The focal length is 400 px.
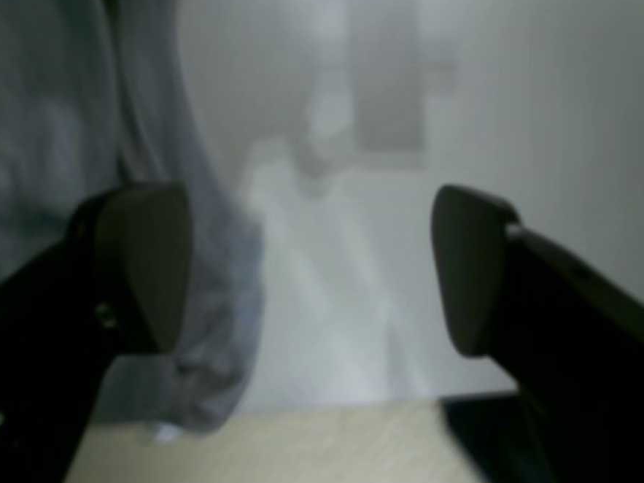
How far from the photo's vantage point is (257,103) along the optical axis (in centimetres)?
18.9

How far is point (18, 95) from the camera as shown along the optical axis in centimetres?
17.4

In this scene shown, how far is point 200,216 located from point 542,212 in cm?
17.2

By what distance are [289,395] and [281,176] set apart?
0.371 ft

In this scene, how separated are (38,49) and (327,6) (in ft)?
0.431

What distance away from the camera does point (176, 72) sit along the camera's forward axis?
184 millimetres

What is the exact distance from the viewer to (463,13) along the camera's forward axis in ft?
0.635

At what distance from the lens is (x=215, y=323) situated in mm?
197

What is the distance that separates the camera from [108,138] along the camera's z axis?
0.599 ft

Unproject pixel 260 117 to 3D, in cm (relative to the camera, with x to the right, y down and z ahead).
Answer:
(-2.9, -5.9, 19.0)

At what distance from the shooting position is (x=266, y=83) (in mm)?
189

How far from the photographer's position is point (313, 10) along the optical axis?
18.8 cm

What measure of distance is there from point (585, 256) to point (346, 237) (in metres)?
0.125

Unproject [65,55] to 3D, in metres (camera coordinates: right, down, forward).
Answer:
(-0.114, -0.082, 0.174)
